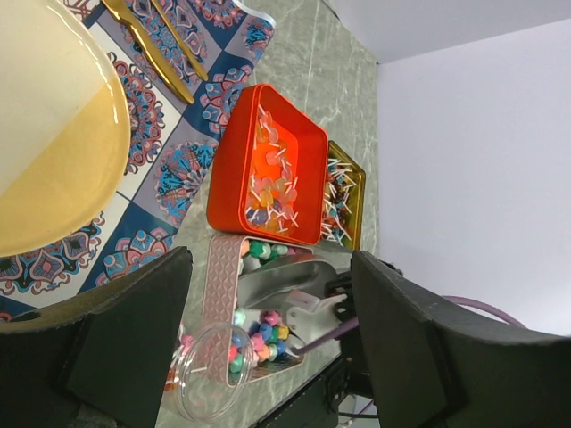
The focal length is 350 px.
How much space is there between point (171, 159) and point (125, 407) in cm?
31.8

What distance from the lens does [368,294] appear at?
0.120 meters

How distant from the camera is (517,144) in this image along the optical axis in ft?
2.611

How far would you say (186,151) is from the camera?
0.392m

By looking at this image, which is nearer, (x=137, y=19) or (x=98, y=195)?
(x=98, y=195)

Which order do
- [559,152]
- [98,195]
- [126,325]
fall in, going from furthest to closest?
[559,152] > [98,195] > [126,325]

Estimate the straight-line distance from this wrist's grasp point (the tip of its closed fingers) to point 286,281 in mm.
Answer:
309

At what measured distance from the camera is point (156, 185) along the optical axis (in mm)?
360

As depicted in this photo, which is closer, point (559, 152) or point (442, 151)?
point (559, 152)

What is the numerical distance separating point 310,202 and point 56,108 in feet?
1.200

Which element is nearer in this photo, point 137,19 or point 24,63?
point 24,63

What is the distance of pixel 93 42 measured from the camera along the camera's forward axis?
29.3 cm

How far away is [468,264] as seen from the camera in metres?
0.865

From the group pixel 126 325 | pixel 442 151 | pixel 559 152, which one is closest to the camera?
pixel 126 325

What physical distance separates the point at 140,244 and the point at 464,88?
0.848m

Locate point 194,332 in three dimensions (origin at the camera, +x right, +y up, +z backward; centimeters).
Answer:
(-9.8, -12.8, -38.3)

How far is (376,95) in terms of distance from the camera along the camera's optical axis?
0.928 m

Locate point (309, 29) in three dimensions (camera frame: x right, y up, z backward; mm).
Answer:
(45, 339, -630)

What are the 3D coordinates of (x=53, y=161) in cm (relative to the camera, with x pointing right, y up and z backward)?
(-18.2, 4.3, -27.3)

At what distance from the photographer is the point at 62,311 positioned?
0.079 m

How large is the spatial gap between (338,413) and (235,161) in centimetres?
56.9

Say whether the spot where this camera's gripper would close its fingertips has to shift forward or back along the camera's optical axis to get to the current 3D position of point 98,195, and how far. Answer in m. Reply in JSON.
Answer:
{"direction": "forward", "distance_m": 0.152}

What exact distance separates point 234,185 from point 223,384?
22.1 centimetres

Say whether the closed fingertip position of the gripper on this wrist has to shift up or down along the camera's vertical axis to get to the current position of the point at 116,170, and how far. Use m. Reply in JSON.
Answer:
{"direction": "up", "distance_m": 0.059}

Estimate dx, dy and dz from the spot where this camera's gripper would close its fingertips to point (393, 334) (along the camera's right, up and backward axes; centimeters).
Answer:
(3.5, -1.4, 5.6)

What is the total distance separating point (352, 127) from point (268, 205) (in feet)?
1.286

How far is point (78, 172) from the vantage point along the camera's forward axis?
28.8 centimetres
